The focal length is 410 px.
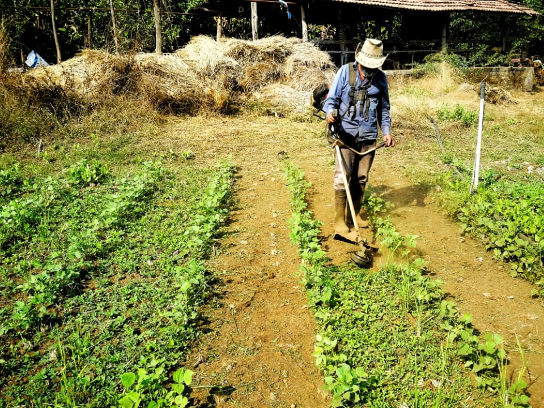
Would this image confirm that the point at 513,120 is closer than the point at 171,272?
No

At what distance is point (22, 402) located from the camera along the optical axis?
8.83 feet

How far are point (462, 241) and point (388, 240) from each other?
1195 mm

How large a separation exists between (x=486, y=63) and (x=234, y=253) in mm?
17349

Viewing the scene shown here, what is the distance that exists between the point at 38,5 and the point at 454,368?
1786cm

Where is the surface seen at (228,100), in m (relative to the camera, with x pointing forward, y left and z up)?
(10.92, 1.15, 2.77)

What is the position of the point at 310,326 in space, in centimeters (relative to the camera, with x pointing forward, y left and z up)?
(344, -33, -105)

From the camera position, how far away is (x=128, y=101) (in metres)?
9.97

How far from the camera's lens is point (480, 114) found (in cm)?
509

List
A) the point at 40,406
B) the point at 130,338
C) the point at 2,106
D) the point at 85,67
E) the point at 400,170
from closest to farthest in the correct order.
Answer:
the point at 40,406
the point at 130,338
the point at 400,170
the point at 2,106
the point at 85,67

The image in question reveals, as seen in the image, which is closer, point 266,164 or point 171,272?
point 171,272

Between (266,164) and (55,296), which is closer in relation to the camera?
(55,296)

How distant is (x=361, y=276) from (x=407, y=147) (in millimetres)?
5160

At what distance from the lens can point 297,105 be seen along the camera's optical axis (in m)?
10.9

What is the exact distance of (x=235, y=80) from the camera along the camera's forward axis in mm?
11563

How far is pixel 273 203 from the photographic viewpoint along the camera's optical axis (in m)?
5.90

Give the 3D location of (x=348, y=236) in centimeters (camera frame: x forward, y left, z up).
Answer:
(472, -90, -38)

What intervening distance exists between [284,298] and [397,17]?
80.2 ft

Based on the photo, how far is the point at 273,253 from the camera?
4.59 metres

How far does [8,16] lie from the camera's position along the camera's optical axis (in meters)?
14.2

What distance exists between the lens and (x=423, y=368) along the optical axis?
2976 millimetres

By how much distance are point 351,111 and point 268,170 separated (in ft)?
9.33

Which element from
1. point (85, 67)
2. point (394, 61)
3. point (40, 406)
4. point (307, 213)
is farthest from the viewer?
point (394, 61)
